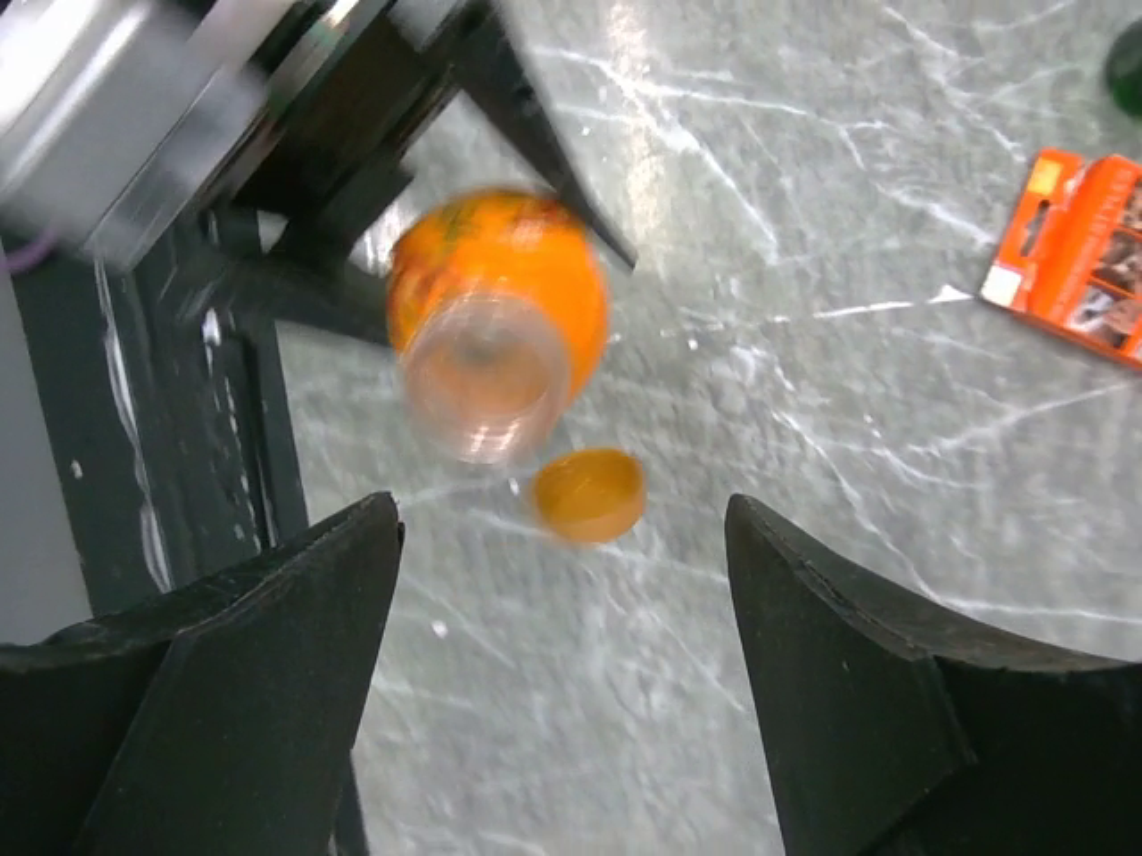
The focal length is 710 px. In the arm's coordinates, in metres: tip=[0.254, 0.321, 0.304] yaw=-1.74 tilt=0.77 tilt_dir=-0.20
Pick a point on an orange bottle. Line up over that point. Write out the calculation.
Orange bottle: at (496, 286)
Going straight down, the gripper lands at: (570, 403)
Gap right in the picture ≈ -0.016 m
Gap up in the picture ≈ 0.050 m
Picture right, in the arm's axes = (cos(yaw), sin(yaw)) = (cos(-1.74), sin(-1.74)) = (-0.168, -0.986)
Picture up, in the arm's axes = (-sin(yaw), cos(yaw)) = (0.986, -0.168)
Move = gap right · picture right + gap up · picture up = -0.016 · (-0.168, -0.986) + 0.050 · (0.986, -0.168) = (0.052, 0.007) m
Goal = tip + move = (0.254, 0.321) + (0.052, 0.007) = (0.306, 0.328) m
Length of the move = √(0.052² + 0.007²) = 0.052 m
Lined up already (within 0.02 m)? 0.052 ≥ 0.02, so no
